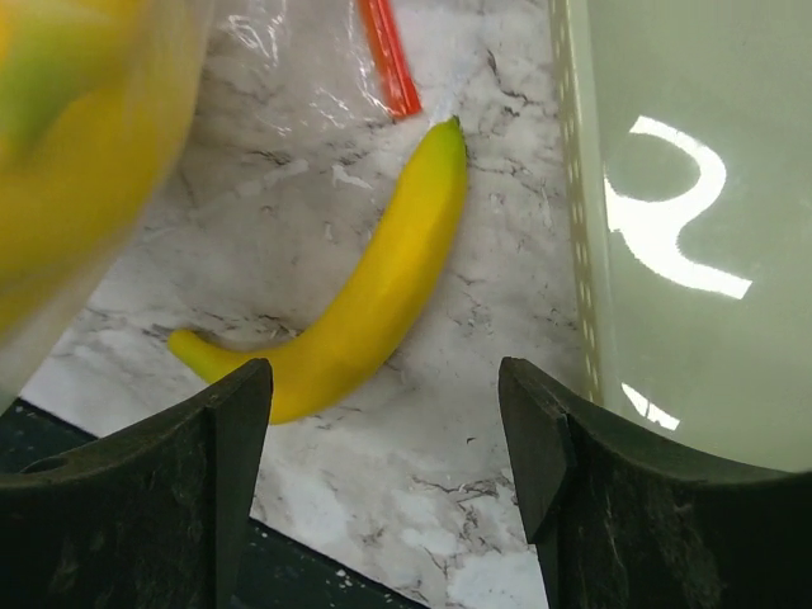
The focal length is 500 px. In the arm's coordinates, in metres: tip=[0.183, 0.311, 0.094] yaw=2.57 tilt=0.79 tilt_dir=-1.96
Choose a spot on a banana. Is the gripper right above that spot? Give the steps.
Banana: at (339, 352)
Going straight down, the gripper lands at: (421, 329)
Offset right in the image ≈ -0.028 m
Offset up in the image ≈ -0.005 m
Image right, in the arm's axes = (cos(yaw), sin(yaw)) = (cos(2.57), sin(2.57)) = (-0.841, 0.541)
Image up, in the arm's axes = (-sin(yaw), cos(yaw)) = (-0.541, -0.841)
Move = offset right × image right + offset up × image up = -0.028 × (-0.841, 0.541) + (-0.005) × (-0.541, -0.841) = (0.026, -0.011) m
Target = tip + move = (0.183, 0.311) + (0.026, -0.011) = (0.209, 0.300) m
Distance to move = √(0.026² + (-0.011)²) = 0.028 m
Lined up (within 0.02 m)? 0.028 ≥ 0.02, so no
